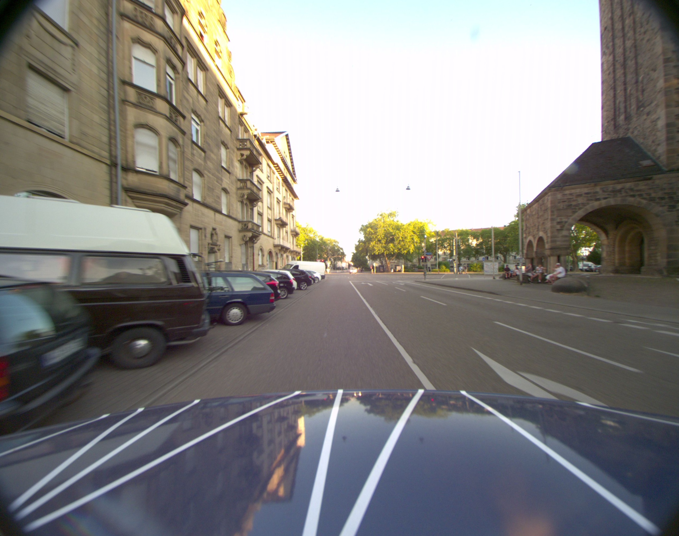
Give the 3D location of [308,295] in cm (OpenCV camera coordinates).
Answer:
(-216, 164, 1582)

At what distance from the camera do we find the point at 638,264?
18.0 metres

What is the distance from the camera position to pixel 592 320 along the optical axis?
6.93 meters

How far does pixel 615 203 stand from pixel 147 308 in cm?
2422

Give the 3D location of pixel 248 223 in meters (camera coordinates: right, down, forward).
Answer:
(-8.04, -4.15, 20.86)

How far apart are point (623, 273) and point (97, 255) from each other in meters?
29.5

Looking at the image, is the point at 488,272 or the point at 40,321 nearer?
the point at 40,321

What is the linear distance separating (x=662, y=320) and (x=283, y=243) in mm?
31437

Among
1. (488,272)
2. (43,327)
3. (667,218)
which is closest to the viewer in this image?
(43,327)

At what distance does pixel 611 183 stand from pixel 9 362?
2486 centimetres

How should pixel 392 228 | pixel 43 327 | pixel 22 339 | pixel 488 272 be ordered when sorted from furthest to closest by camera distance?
pixel 392 228 → pixel 488 272 → pixel 43 327 → pixel 22 339

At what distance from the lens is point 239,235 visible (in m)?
20.8

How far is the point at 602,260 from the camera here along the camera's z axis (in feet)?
67.4

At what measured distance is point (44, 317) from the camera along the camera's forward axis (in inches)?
90.0

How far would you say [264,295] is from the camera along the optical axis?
7237mm

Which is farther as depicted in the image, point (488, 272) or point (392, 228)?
point (392, 228)

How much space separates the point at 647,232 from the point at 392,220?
2406 inches

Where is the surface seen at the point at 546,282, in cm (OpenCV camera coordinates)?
(1406, 83, 1632)

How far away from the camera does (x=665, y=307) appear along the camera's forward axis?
8.46 m

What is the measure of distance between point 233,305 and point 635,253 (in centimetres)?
2782

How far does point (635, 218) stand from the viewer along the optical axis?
16274 millimetres

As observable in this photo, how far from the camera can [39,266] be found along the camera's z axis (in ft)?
10.2

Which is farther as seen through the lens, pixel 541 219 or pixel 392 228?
pixel 392 228
